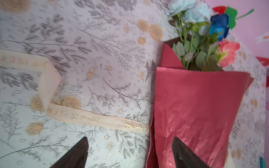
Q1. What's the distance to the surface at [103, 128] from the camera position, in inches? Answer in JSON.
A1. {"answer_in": 7.5}

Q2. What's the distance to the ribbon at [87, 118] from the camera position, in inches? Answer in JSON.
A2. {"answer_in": 7.1}

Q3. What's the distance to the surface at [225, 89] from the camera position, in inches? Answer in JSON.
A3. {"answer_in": 7.7}

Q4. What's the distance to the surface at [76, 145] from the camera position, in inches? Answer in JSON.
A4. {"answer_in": 3.2}

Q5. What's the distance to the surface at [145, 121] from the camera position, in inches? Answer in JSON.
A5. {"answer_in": 8.9}

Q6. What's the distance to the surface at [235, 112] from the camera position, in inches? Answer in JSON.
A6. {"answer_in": 7.5}

